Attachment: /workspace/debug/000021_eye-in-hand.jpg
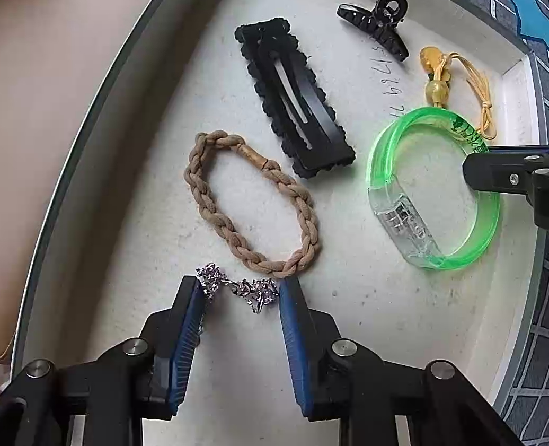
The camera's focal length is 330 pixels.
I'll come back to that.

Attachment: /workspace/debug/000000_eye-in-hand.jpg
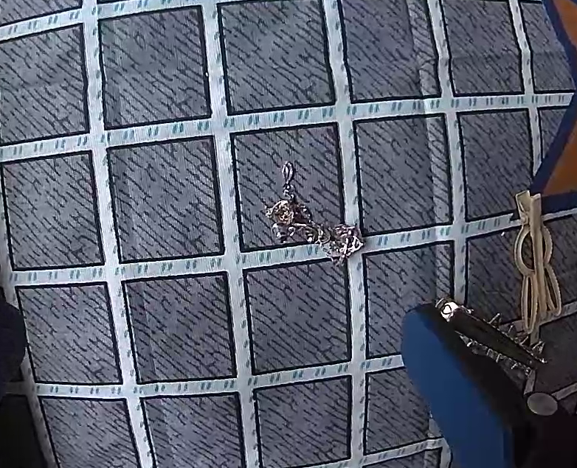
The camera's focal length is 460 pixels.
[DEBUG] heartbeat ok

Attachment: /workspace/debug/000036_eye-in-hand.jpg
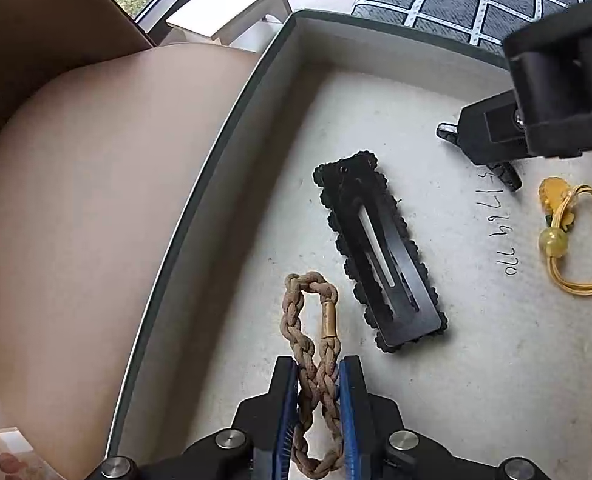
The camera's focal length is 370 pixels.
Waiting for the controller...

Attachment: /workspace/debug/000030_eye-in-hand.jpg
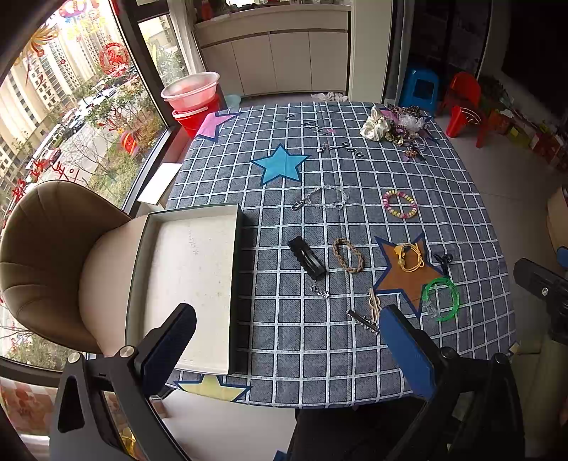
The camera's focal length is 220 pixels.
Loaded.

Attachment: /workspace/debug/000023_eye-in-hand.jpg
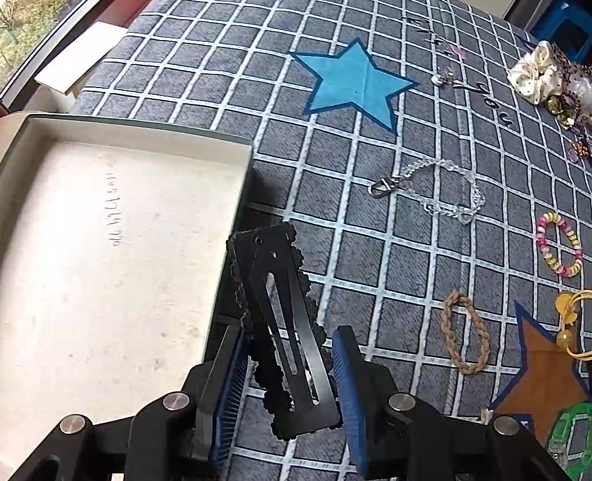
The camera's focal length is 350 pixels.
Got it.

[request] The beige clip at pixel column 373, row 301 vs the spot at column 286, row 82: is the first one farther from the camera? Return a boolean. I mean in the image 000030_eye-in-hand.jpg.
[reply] False
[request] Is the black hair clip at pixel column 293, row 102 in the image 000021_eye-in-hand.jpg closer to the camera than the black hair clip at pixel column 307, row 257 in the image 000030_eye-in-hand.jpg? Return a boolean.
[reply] True
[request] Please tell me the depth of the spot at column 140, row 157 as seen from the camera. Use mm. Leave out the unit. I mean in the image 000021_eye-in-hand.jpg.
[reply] 131
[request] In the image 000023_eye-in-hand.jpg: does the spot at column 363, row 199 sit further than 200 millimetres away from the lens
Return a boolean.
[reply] True
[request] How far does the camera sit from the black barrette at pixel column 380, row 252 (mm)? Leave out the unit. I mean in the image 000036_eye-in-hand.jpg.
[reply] 141
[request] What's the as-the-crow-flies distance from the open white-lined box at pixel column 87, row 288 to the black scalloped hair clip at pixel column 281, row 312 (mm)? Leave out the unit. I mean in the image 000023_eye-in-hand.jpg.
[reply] 170
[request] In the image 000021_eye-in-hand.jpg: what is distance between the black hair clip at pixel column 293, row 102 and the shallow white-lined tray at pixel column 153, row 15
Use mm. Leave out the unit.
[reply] 72
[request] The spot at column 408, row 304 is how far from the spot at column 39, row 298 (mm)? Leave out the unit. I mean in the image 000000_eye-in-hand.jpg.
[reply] 126
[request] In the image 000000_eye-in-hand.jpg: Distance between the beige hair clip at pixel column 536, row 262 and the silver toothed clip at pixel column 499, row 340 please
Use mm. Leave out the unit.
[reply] 32
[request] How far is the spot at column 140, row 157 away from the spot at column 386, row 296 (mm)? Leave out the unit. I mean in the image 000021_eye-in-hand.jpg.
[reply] 125
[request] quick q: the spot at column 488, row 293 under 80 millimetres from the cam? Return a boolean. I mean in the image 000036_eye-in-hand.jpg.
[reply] False
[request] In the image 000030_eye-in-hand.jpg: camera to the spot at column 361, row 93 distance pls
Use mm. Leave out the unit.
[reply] 1359
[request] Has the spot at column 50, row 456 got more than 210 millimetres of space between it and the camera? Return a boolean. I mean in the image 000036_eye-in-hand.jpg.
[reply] True
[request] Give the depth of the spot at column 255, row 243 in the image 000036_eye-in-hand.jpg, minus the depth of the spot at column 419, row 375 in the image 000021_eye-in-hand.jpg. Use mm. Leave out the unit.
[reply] 88
